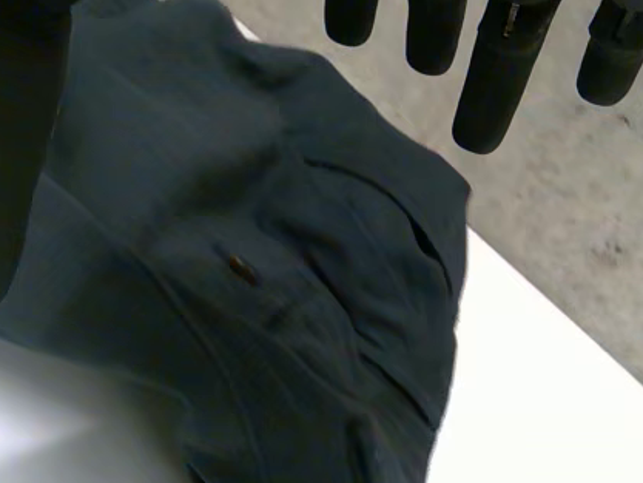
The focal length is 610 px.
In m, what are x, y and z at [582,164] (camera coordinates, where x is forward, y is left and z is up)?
(0.569, -0.242, 0.071)

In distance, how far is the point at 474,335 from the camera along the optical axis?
458 millimetres

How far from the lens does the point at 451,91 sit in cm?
62.9

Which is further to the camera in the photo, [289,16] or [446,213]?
[289,16]

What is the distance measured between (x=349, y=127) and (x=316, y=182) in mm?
50

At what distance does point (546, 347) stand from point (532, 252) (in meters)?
0.133

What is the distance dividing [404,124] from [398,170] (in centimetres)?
34.1

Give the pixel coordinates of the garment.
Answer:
[284,354]

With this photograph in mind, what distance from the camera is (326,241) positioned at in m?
0.300

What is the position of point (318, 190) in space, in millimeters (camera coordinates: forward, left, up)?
(318, 2, 26)

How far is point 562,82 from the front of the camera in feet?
1.879

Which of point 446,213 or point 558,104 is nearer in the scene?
point 446,213

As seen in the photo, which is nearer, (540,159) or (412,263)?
(412,263)

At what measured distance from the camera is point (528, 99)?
1.936 ft

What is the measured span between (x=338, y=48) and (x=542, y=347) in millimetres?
399

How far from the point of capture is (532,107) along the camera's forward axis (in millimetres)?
588

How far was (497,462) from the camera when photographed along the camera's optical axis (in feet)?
1.216

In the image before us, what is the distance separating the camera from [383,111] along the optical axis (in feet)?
2.207
